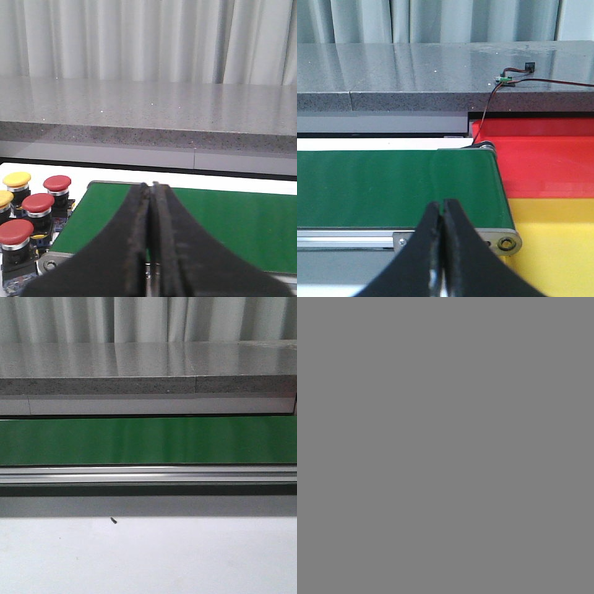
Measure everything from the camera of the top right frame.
Operator: How far do you have to raise or lower the gripper, in its own frame, to point straight at the yellow tray seen at 578,247? Round it. Say it as you would aloud.
Robot: down sixteen centimetres
Operator: What side-to-side motion aligns the claw with the yellow tray seen at 578,247? Round it. Say it as you would aloud.
Robot: right fifteen centimetres
Operator: Does the red tray seen at 566,158 lie left or right of the jaws?
Robot: right
Operator: how far in front of the tool tip is the red tray seen at 566,158, along the approach
Round it. Say it as you would aloud.
Robot: thirty-seven centimetres
